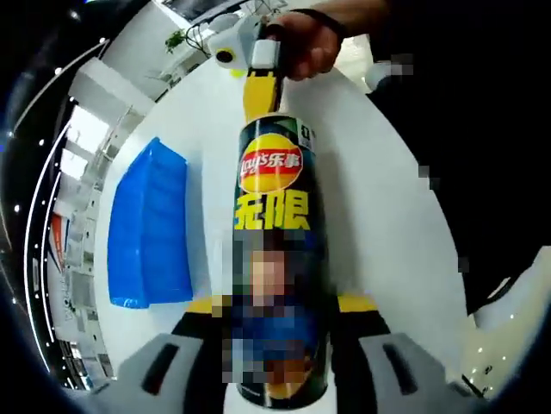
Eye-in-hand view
The camera sees the surface at [297, 106] at a depth of 207 millimetres.
The camera sees the white table at [379, 216] at a depth of 136 millimetres.
The camera sees the surface at [228, 197] at a depth of 203 millimetres.
The camera sees the blue box at [148, 228] at a depth of 157 millimetres.
The camera sees the chip container at [275, 260] at a depth of 89 millimetres.
